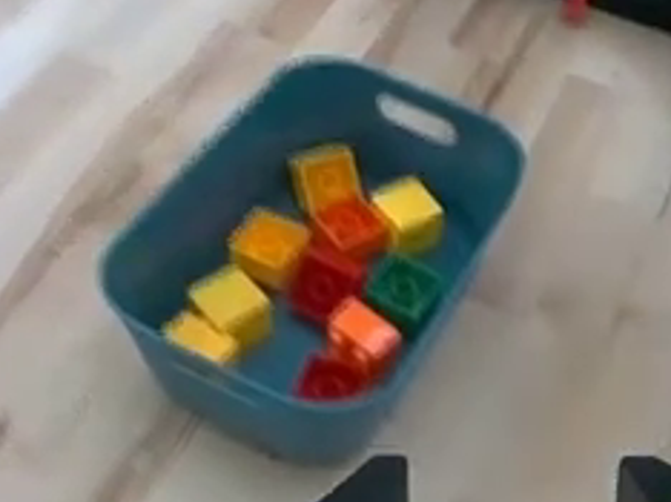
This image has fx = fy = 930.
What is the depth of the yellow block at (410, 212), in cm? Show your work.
Real span ~ 4.2 cm
Endpoints: (397, 180), (425, 250)
Span in pixels = sqrt((425 - 397)**2 + (250 - 180)**2) = 75 px
Depth = focal length * real span / span in pixels = 930 * 4.2 / 75 = 52.1 cm
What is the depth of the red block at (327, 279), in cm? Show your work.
Real span ~ 4.0 cm
Endpoints: (308, 319), (341, 253)
Span in pixels = sqrt((341 - 308)**2 + (319 - 253)**2) = 74 px
Depth = focal length * real span / span in pixels = 930 * 4.0 / 74 = 50.3 cm
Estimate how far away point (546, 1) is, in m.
0.695
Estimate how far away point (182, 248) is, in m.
0.472
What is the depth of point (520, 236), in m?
0.558
